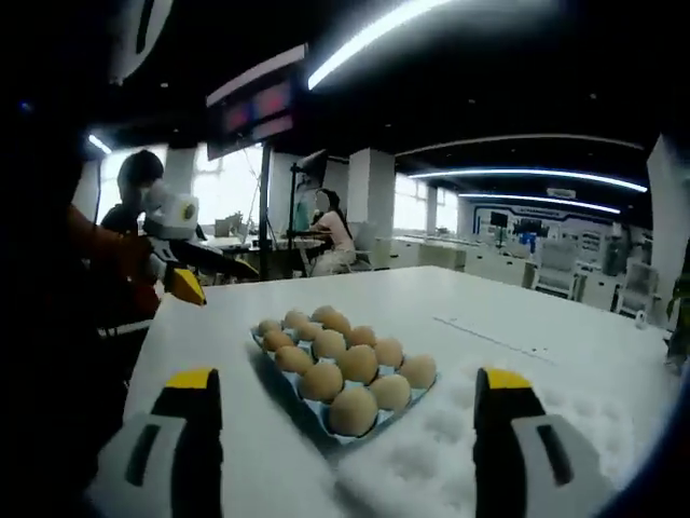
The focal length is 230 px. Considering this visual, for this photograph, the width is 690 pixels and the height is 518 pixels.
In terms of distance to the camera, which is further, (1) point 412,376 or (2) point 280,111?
(2) point 280,111

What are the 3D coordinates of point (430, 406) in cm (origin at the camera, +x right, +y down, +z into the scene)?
(7.8, 13.2, 17.5)

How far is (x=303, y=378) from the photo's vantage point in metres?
0.200

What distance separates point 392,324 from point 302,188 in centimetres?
175.2

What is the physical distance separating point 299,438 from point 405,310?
403 millimetres

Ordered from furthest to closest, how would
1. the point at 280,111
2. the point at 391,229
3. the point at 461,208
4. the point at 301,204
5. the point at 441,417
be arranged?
the point at 461,208, the point at 391,229, the point at 301,204, the point at 280,111, the point at 441,417

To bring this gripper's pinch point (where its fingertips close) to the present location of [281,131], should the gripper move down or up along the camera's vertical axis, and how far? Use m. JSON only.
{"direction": "up", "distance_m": 0.522}

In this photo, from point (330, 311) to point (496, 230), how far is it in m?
5.909

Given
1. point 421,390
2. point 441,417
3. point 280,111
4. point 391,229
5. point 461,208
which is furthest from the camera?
point 461,208

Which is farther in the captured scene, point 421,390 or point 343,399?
point 421,390

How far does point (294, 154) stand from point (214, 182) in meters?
1.843

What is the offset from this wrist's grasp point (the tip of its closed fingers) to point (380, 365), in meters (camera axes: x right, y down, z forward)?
(0.025, 0.057, 0.112)

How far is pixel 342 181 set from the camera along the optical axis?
194.54 inches

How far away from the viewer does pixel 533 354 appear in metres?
0.281

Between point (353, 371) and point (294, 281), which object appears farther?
point (294, 281)

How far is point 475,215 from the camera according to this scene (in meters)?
6.032

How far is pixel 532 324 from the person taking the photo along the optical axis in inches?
15.82

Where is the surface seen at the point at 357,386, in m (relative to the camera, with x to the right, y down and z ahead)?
(0.009, 0.109, 0.185)

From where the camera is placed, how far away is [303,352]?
237 millimetres

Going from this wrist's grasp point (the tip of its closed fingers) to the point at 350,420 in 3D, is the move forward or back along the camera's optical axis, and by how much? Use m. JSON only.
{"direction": "forward", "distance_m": 0.023}

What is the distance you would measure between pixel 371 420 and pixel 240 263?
0.269 meters

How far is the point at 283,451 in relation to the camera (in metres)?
0.142

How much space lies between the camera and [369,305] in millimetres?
541

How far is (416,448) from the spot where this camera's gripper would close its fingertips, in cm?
9.6

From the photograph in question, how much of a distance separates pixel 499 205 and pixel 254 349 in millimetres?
7329

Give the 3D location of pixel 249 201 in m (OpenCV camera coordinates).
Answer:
(-1.945, -1.300, 4.063)

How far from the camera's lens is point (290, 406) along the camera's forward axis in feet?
0.668
